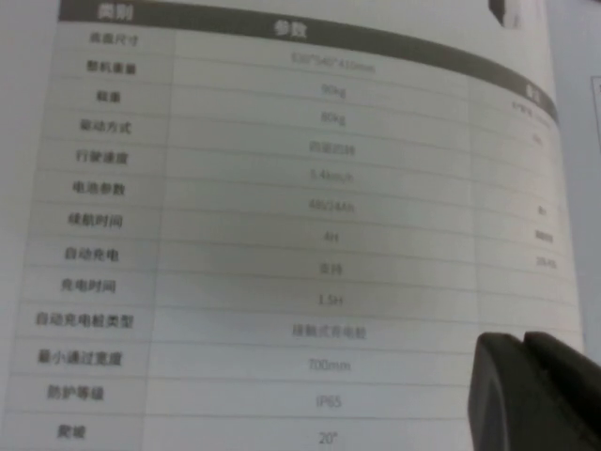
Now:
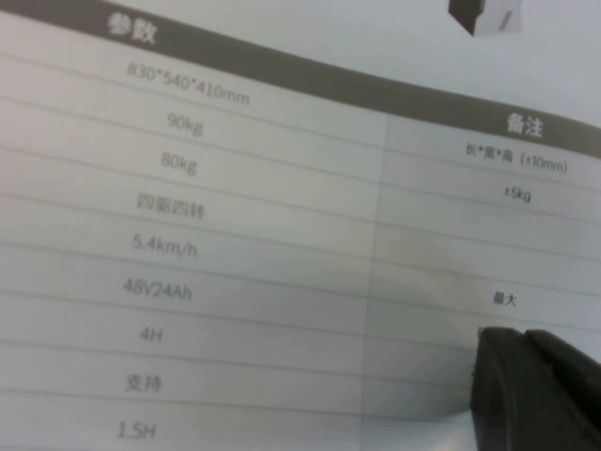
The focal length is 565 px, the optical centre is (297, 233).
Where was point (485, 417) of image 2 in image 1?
on the gripper
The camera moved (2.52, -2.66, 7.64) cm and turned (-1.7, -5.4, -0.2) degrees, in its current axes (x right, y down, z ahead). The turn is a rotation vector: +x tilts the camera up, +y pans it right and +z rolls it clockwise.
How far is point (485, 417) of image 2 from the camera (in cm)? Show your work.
Match in image 1: it moves with the camera, so can't triangulate
Depth ~ 10.4 cm
